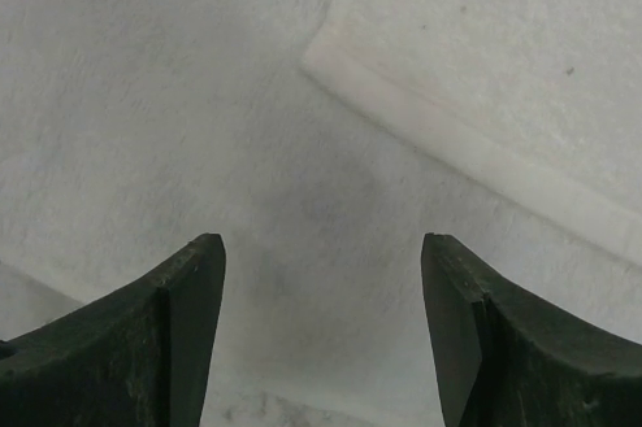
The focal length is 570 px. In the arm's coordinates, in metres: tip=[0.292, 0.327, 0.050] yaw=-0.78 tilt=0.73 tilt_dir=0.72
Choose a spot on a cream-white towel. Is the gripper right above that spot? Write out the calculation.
Cream-white towel: pixel (550, 34)
Going straight down, the gripper lands at: (321, 216)
Error right in the picture ~ 0.073 m
Error up in the picture ~ 0.057 m
Picture right, in the arm's axes = (cos(yaw), sin(yaw)) = (cos(-0.78), sin(-0.78)) = (0.711, -0.703)
Picture up, in the arm's axes = (-sin(yaw), cos(yaw)) = (0.703, 0.711)
Move = error right * picture right + error up * picture up = 0.073 * (0.711, -0.703) + 0.057 * (0.703, 0.711) = (0.092, -0.011) m
Goal = tip + move = (0.292, 0.327) + (0.092, -0.011) = (0.384, 0.316) m
Length of the move = sqrt(0.092**2 + (-0.011)**2) = 0.093 m
Lined up (within 0.02 m)? 0.093 >= 0.02, so no
